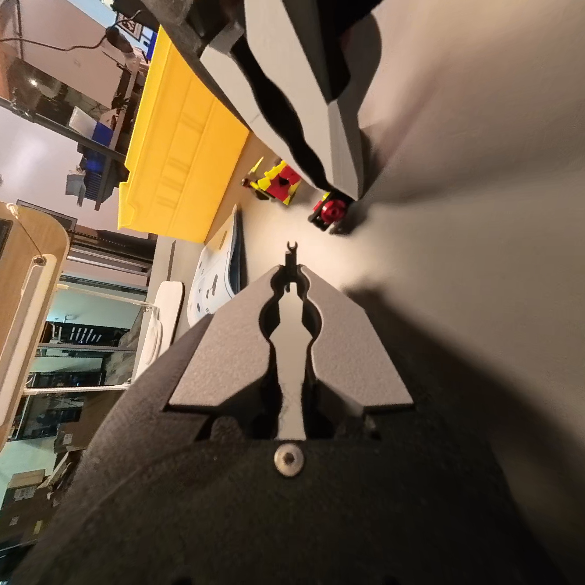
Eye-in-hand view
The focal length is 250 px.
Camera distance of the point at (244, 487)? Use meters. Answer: 0.046
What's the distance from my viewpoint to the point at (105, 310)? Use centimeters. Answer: 390.9
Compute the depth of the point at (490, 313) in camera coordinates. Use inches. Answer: 3.7
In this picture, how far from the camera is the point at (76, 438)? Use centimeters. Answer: 205.4
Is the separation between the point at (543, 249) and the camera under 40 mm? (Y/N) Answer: N
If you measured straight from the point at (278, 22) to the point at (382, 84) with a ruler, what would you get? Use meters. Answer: 0.111
